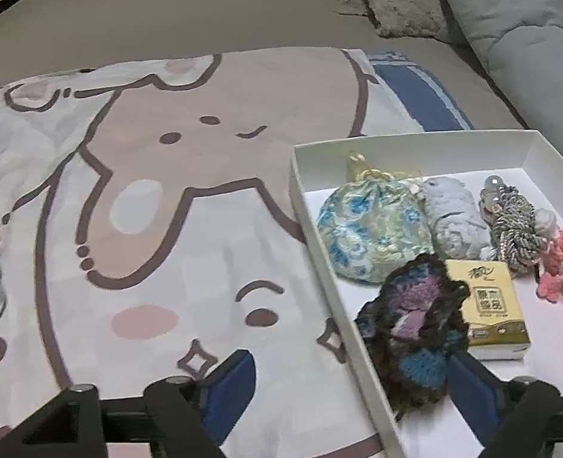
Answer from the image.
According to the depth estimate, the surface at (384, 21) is 26.5 in from the camera.
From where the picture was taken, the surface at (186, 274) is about 13.3 in away.
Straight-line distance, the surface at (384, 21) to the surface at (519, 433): 28.7 in.
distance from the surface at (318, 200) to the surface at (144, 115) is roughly 9.1 in
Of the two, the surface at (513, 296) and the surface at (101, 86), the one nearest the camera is the surface at (513, 296).
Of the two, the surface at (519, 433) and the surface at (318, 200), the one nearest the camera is the surface at (519, 433).
